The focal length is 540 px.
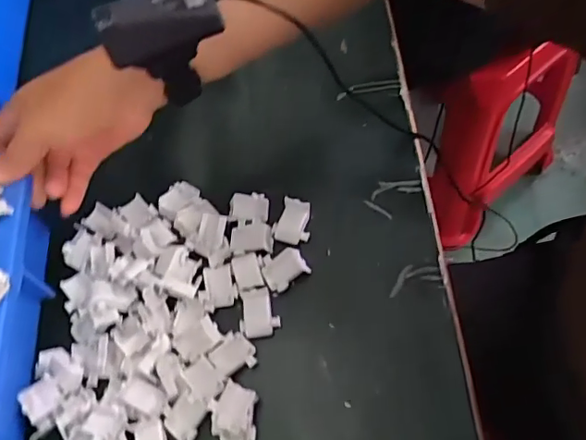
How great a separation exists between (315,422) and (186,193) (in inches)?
8.21

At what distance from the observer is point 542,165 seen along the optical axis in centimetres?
129.6

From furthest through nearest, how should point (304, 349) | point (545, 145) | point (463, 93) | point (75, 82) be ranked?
point (545, 145), point (463, 93), point (304, 349), point (75, 82)

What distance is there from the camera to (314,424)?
363 mm

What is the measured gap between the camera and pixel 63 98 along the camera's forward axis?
354 millimetres

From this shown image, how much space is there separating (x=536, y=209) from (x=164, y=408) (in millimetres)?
1178

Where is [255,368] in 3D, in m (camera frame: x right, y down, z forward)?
(-0.027, 0.106, 0.385)

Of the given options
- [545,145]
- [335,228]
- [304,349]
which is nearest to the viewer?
[304,349]

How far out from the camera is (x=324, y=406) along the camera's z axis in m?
0.367

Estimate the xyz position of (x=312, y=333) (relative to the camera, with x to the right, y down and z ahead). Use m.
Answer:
(0.014, 0.082, 0.391)

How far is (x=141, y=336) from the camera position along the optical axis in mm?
390

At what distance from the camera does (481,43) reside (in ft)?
2.645

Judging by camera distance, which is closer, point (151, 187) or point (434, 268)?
point (434, 268)

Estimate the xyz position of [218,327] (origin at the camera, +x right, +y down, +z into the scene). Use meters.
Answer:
(-0.054, 0.079, 0.393)

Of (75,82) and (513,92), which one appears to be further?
(513,92)

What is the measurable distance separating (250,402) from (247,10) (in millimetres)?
252

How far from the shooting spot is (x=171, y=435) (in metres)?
0.369

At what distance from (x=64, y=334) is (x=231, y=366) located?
5.21 inches

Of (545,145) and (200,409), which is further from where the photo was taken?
(545,145)

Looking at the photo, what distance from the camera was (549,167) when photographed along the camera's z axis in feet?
4.348

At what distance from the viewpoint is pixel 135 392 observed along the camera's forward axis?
37.4 centimetres

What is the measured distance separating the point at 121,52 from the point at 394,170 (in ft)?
0.803

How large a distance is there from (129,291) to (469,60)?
0.653 m
